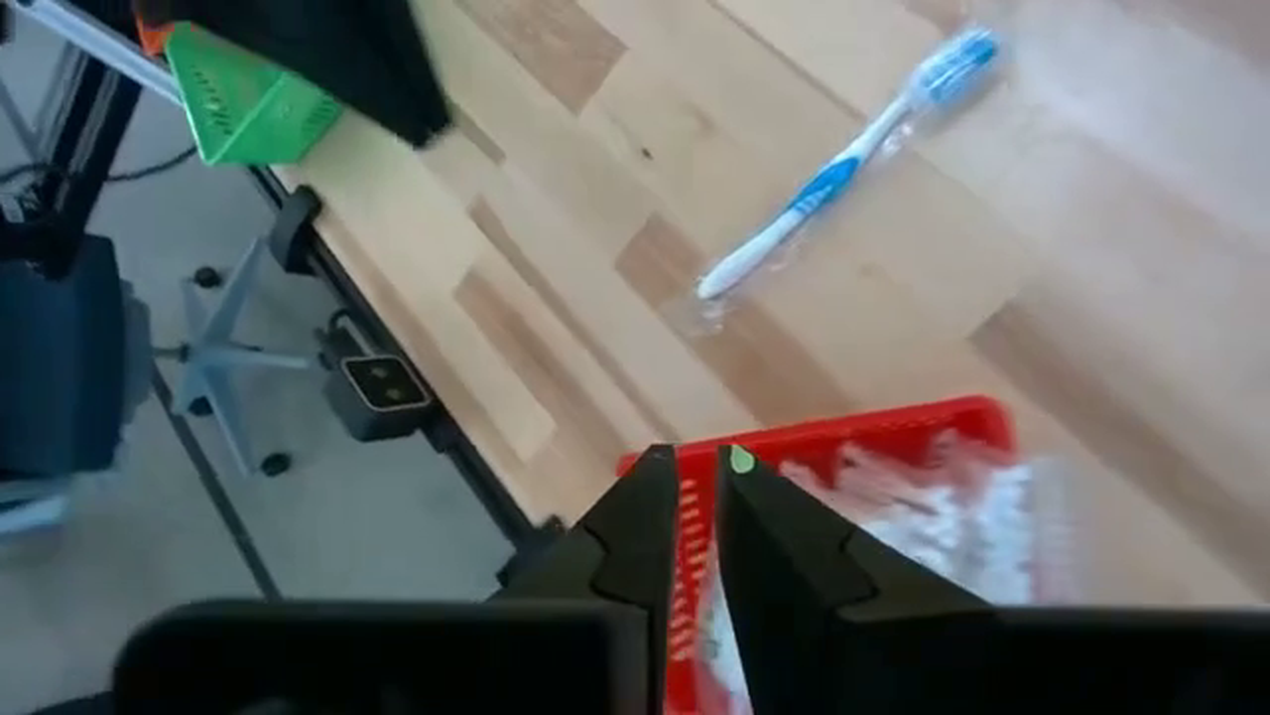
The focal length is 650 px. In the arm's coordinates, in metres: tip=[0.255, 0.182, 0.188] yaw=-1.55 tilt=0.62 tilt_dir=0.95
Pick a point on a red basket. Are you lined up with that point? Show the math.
Red basket: at (893, 433)
Where the gripper would land if lowered vertically: (868, 410)
Error right in the image ≈ 0.010 m
Error up in the image ≈ -0.008 m
Image right, in the arm's axes = (cos(yaw), sin(yaw)) = (cos(-1.55), sin(-1.55)) = (0.021, -1.000)
Image up, in the arm's axes = (-sin(yaw), cos(yaw)) = (1.000, 0.021)
Move = error right × image right + error up × image up = 0.010 × (0.021, -1.000) + (-0.008) × (1.000, 0.021) = (-0.008, -0.010) m
New position = tip + move = (0.255, 0.182) + (-0.008, -0.010) = (0.247, 0.172) m
Length of the move = √((-0.008)² + (-0.010)²) = 0.013 m
Lined up (within 0.02 m)? 0.013 < 0.02, so yes
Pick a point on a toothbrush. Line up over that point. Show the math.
Toothbrush: at (949, 72)
Where the gripper would land if lowered vertically: (868, 410)
Error right in the image ≈ 0.026 m
Error up in the image ≈ 0.138 m
Image right, in the arm's axes = (cos(yaw), sin(yaw)) = (cos(-1.55), sin(-1.55)) = (0.021, -1.000)
Image up, in the arm's axes = (-sin(yaw), cos(yaw)) = (1.000, 0.021)
Move = error right × image right + error up × image up = 0.026 × (0.021, -1.000) + 0.138 × (1.000, 0.021) = (0.139, -0.023) m
New position = tip + move = (0.255, 0.182) + (0.139, -0.023) = (0.394, 0.159) m
Length of the move = √(0.139² + (-0.023)²) = 0.141 m
Lined up to begin with (within 0.02 m)? 0.141 ≥ 0.02, so no
